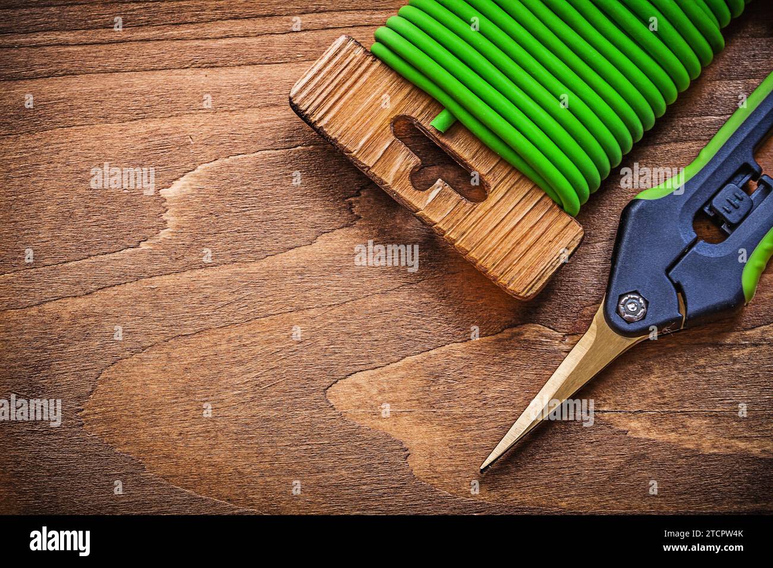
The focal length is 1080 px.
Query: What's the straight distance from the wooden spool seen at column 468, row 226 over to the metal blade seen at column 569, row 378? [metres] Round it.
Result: 0.04 m.
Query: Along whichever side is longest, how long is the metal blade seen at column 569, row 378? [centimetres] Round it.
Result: 5 cm.
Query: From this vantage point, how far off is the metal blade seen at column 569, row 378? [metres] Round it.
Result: 0.26 m.
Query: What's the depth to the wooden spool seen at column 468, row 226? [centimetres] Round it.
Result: 26 cm.
